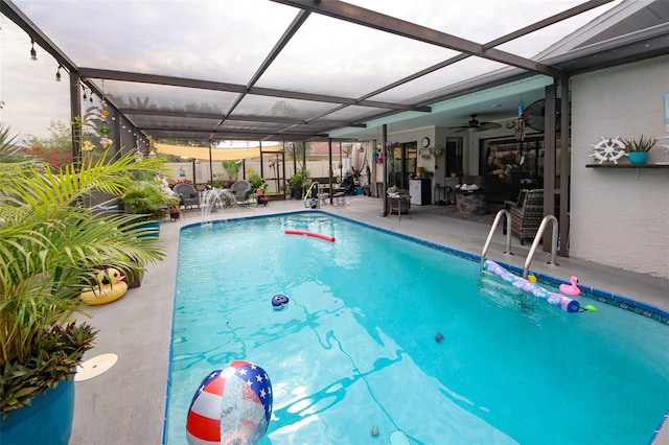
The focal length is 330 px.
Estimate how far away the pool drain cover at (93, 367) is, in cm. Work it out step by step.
Edge pixels: (74, 376), (118, 356)
Physical size ≈ 38.8 cm
Size in pixels = √((118 − 74)² + (376 − 356)²) = 48 px
Distance from the camera = focal length × physical size / size in pixels = 330 × 38.8 / 48 = 266.7 cm
